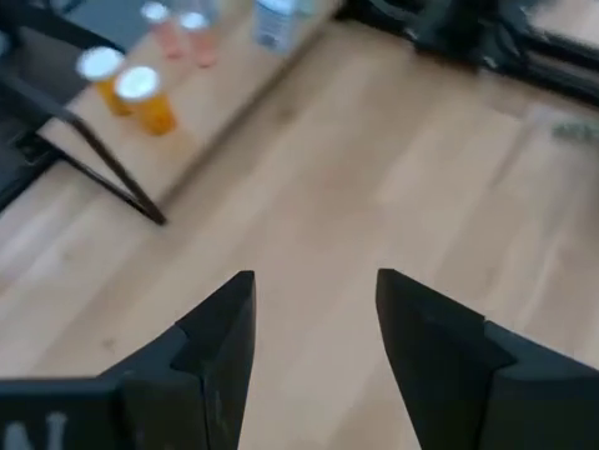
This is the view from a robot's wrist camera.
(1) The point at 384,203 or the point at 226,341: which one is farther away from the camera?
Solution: The point at 384,203
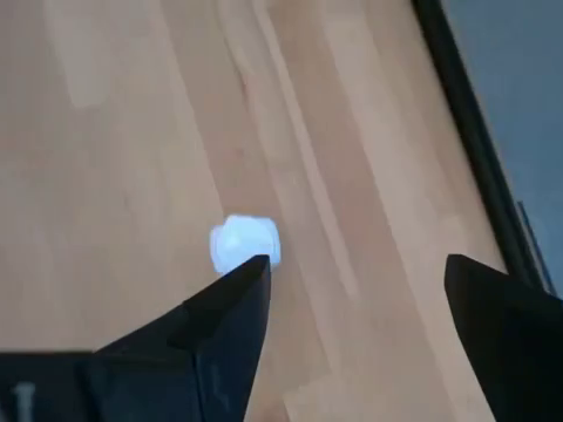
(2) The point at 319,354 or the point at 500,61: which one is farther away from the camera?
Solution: The point at 500,61
